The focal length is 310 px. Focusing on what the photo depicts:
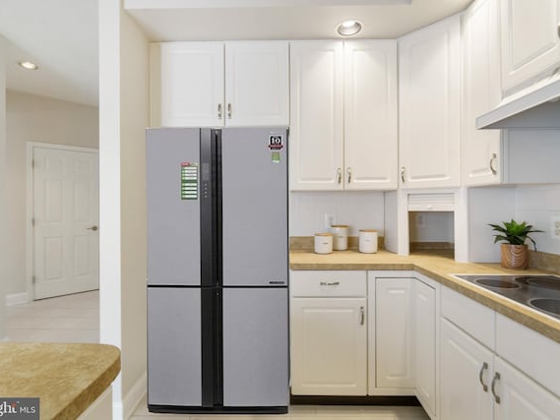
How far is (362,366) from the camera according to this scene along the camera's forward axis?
1829 mm

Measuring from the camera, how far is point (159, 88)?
218cm

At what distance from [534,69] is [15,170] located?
5.13 metres

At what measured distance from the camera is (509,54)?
140cm

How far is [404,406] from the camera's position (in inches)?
73.7

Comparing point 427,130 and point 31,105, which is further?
point 31,105

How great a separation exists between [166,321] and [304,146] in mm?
1438

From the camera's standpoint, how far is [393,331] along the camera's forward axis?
1813 millimetres

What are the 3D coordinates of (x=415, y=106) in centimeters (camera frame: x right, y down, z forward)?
(90, -69, 201)

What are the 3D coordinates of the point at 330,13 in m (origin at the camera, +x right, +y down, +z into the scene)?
(0.31, -1.22, 1.88)

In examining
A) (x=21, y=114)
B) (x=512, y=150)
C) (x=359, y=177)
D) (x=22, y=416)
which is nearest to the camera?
(x=22, y=416)

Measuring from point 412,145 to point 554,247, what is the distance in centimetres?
95

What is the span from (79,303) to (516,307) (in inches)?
179

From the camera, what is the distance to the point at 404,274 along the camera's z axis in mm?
1812

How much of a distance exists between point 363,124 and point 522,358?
5.24 feet

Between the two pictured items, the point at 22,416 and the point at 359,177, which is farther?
the point at 359,177

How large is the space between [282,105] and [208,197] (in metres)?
0.86

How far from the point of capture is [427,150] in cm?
196

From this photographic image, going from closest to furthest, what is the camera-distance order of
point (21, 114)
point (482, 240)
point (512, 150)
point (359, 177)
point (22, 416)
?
point (22, 416), point (512, 150), point (482, 240), point (359, 177), point (21, 114)

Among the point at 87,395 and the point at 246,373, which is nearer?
the point at 87,395

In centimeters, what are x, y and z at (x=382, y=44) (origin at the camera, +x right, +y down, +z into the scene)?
(72, -116, 212)

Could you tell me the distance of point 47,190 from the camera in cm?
414

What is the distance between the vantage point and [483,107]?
1.63 m
